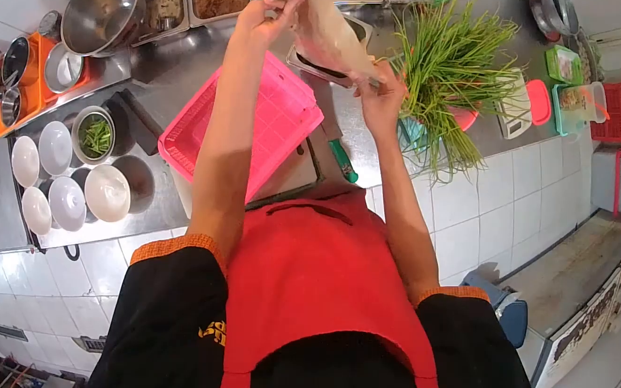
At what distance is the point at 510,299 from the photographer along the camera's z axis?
147.4 cm

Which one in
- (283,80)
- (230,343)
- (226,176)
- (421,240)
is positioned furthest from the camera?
(283,80)

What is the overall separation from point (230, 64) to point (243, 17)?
83 millimetres

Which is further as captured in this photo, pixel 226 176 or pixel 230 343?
pixel 226 176

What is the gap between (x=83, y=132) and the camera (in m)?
0.592

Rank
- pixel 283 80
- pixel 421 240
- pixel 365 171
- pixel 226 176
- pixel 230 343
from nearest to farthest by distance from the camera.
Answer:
pixel 230 343 < pixel 226 176 < pixel 421 240 < pixel 283 80 < pixel 365 171

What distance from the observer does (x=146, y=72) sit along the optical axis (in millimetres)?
618

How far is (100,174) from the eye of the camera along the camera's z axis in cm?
61.9

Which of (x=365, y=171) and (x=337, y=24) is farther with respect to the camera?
(x=365, y=171)

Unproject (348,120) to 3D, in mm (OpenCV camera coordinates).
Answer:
(99, -191, 736)

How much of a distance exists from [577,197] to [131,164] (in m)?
3.406

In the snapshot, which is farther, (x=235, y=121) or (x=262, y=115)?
(x=262, y=115)

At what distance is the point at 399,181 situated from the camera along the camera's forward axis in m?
0.473

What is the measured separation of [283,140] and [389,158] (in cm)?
30.0

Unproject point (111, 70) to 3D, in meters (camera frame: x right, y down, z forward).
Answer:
(-0.534, -0.319, 0.587)

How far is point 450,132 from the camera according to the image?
60.1 centimetres

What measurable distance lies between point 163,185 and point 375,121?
0.555 meters

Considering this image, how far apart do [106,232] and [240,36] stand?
70.3 cm

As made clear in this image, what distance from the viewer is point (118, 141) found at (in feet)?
2.129

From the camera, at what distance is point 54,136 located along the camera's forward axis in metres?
0.568

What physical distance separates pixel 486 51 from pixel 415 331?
63.1 centimetres

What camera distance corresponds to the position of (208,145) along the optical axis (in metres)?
0.383

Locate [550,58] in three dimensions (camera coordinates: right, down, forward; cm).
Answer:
(99.9, -52.4, 78.1)
